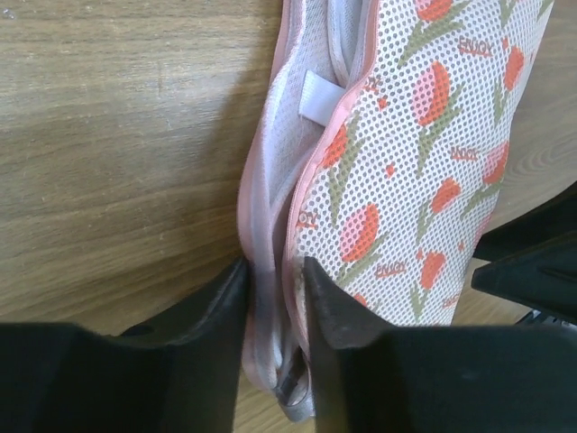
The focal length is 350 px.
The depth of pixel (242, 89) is 16.7 centimetres.
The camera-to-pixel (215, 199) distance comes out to 16.9 centimetres.
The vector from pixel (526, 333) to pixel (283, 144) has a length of 12.8 centimetres.
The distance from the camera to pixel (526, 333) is 3.3 centimetres.
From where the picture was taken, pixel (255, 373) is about 14.8 centimetres away.
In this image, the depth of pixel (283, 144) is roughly 15.2 centimetres.
